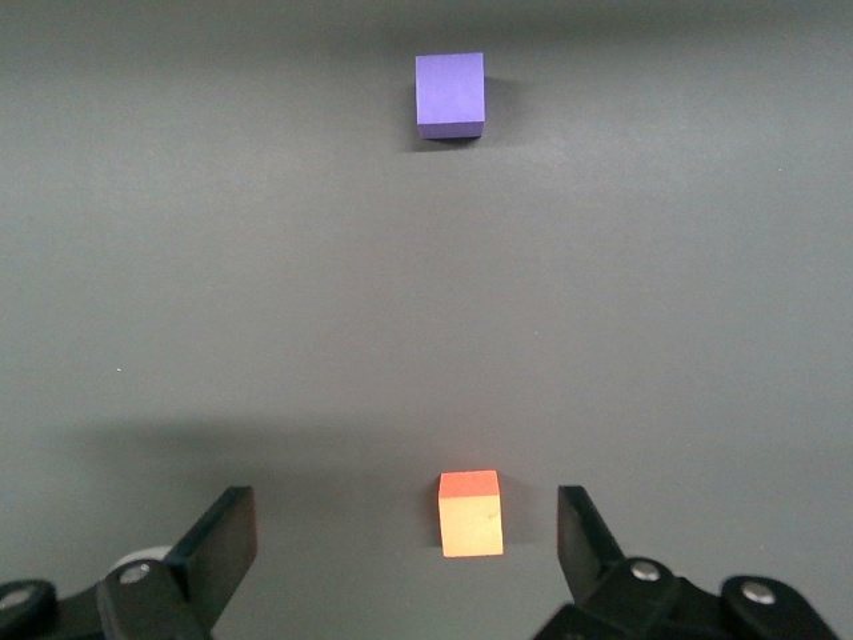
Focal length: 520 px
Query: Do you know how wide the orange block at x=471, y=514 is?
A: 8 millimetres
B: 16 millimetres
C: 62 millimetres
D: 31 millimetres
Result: C: 62 millimetres
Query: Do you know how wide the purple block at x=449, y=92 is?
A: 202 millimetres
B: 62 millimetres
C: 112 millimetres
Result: B: 62 millimetres
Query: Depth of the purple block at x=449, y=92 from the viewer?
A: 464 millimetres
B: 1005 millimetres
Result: A: 464 millimetres
